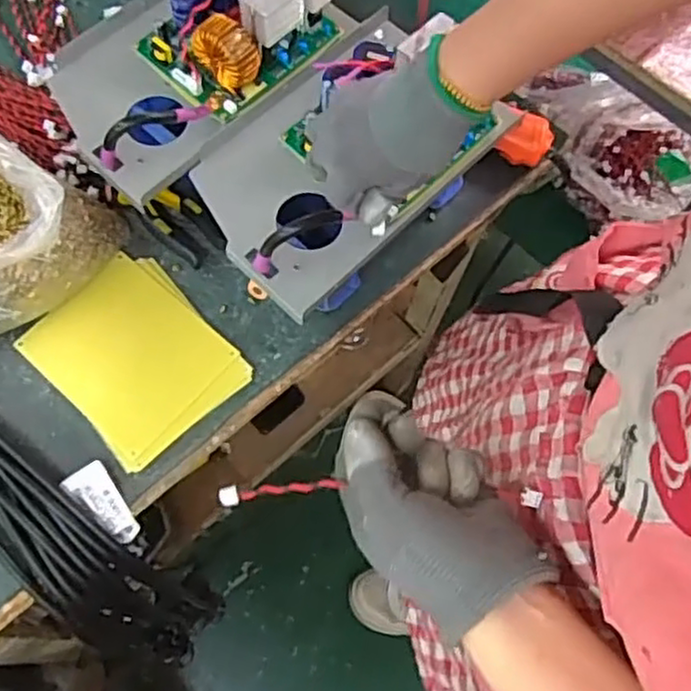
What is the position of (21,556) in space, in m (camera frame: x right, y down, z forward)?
(-0.244, 0.157, 0.552)

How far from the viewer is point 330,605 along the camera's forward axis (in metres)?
1.27

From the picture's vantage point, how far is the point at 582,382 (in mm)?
415

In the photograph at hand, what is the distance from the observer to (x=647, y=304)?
1.118 ft

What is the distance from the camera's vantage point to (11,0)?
2.468 feet

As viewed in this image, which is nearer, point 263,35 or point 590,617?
point 590,617

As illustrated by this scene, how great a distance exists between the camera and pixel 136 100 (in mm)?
623

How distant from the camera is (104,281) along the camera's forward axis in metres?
0.65

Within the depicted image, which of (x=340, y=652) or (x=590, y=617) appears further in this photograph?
(x=340, y=652)

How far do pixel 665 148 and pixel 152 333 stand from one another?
3.047 ft

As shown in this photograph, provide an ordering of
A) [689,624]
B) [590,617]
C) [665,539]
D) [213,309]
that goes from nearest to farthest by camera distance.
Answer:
[689,624]
[665,539]
[590,617]
[213,309]

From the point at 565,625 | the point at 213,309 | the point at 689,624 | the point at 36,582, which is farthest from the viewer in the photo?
the point at 213,309

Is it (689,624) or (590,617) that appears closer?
(689,624)

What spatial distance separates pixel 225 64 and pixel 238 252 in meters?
0.16

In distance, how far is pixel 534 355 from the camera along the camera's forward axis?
0.47 m

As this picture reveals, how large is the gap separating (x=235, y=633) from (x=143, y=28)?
0.95 metres

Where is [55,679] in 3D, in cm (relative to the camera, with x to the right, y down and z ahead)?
(-41.9, 47.7, 107.4)

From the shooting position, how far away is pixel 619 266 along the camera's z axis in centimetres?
47.6

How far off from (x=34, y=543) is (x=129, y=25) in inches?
18.04

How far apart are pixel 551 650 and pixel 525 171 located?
497mm

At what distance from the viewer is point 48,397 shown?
609 mm

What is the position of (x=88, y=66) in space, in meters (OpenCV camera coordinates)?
(-0.235, -0.255, 0.637)

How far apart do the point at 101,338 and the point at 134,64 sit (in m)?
0.25
